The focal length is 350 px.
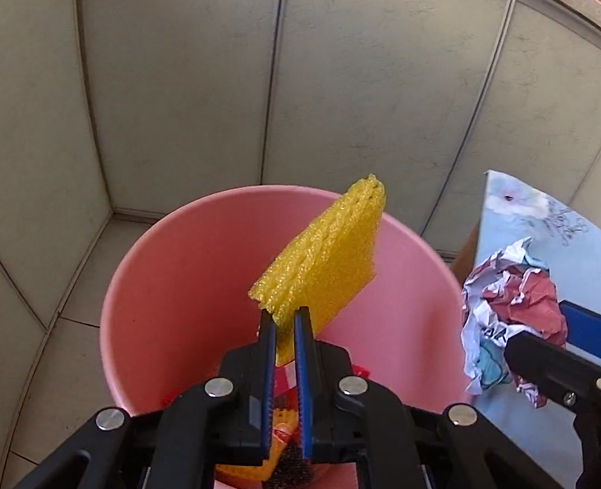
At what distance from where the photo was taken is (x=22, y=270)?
45.9 cm

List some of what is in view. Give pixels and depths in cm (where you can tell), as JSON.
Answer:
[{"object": "pink bucket", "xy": [152, 300], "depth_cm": 22.2}, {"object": "wrapper", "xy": [511, 300], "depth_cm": 13.5}, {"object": "yellow foam net", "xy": [322, 255]}]

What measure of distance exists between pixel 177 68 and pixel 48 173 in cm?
30.2

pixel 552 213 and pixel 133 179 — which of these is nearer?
pixel 552 213

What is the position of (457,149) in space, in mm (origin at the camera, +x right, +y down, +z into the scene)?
(321, -190, 650)

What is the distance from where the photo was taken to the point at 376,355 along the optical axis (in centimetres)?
30.8

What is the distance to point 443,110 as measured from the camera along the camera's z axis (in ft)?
1.942

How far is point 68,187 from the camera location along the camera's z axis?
0.581m

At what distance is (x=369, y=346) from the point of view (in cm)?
31.6

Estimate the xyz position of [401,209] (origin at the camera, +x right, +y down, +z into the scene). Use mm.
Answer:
(227, -78, 769)

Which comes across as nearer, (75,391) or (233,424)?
(233,424)

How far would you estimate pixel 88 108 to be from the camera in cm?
58.7

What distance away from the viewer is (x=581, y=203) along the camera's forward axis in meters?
0.718

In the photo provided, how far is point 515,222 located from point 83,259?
0.794 metres

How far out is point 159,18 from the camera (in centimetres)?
47.8

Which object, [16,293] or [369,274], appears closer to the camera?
[369,274]

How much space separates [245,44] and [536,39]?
0.538 meters

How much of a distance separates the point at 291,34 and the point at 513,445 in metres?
0.599
